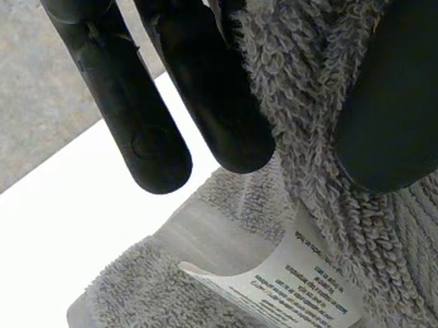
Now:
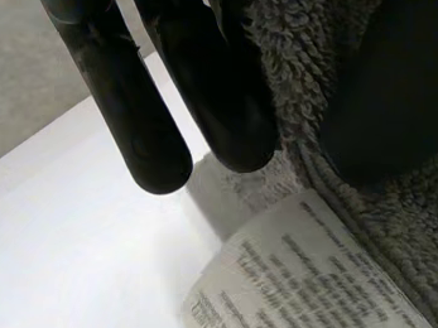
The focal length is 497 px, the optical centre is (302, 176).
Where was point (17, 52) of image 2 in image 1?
[15, 93]
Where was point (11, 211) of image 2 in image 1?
[8, 246]
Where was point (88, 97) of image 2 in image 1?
[84, 132]
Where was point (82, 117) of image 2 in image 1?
[77, 154]
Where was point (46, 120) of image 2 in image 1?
[44, 155]
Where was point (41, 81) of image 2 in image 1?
[38, 119]
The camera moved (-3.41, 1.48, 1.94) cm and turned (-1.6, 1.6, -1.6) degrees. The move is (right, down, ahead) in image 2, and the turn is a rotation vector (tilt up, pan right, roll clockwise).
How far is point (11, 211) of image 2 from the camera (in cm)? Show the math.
Match in image 1: (8, 246)
Lens distortion: small
Corrected for the turn = (8, 246) rotated by (1.6, -1.6, 1.6) degrees = (-12, 224)
Parallax in x = -12 - 11 = -23 px
Pixels from centre = -12 - 302 = -314 px
Depth = (focal length * move right - pixels from centre * move ahead) / parallax = (497 * (-3.41) - (-314) * 1.94) / (-23) = (-1694.77 - (-609.16)) / (-23) = -1085.61 / (-23) = 47.2 cm
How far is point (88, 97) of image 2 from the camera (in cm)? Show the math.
Match in image 1: (84, 132)
Lens distortion: small
Corrected for the turn = (84, 132) rotated by (1.6, -1.6, 1.6) degrees = (68, 111)
Parallax in x = 68 - 88 = -20 px
Pixels from centre = 68 - 302 = -234 px
Depth = (focal length * move right - pixels from centre * move ahead) / parallax = (497 * (-3.41) - (-234) * 1.94) / (-20) = (-1694.77 - (-453.96)) / (-20) = -1240.81 / (-20) = 62.0 cm
